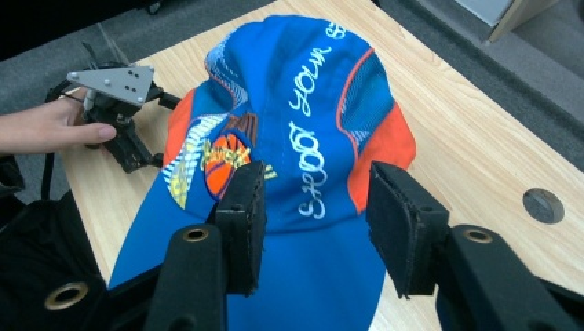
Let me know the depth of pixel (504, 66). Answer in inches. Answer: approximately 50.2 inches
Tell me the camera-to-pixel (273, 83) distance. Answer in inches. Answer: approximately 5.7 inches
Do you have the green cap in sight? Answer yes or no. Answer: no
